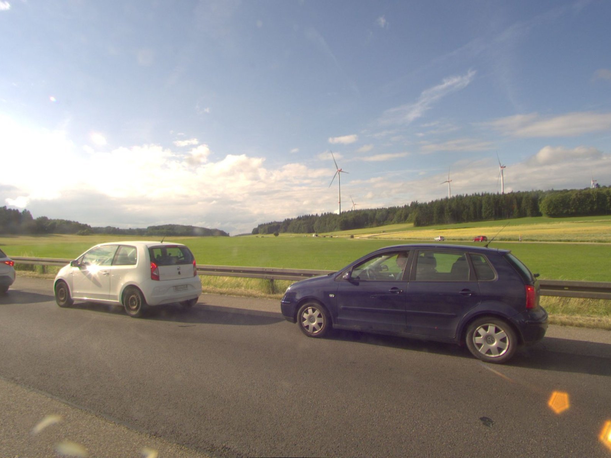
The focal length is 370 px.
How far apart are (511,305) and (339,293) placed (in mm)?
2197

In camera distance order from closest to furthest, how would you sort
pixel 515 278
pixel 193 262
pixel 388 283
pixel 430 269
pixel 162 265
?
pixel 515 278 < pixel 430 269 < pixel 388 283 < pixel 162 265 < pixel 193 262

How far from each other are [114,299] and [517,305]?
23.1 ft

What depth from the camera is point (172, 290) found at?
7.47 m

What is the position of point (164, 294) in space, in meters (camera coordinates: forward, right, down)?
(7.26, -2.79, 1.24)

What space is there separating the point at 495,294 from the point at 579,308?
8.37 m

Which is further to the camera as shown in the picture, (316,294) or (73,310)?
(73,310)

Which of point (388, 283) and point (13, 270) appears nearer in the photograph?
point (388, 283)

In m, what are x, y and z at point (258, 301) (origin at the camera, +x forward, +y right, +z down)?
(9.21, -1.17, 1.73)

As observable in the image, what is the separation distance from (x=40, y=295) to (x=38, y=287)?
2235 millimetres

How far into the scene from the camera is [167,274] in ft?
24.4

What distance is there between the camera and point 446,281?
5806 mm

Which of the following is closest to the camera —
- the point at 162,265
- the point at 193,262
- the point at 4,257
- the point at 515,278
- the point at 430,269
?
the point at 515,278

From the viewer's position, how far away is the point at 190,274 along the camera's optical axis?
7.98m

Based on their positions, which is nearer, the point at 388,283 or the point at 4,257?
the point at 388,283

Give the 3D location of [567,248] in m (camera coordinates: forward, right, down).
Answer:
(66.12, 44.26, 3.14)

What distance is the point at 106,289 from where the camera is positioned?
7.52 meters

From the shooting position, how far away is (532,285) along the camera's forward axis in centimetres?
467

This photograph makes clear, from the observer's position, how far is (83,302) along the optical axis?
346 inches

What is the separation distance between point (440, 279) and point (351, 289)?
1.44 meters

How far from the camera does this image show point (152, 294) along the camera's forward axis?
7.06 metres

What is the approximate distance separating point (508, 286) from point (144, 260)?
243 inches

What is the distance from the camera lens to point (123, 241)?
801 cm
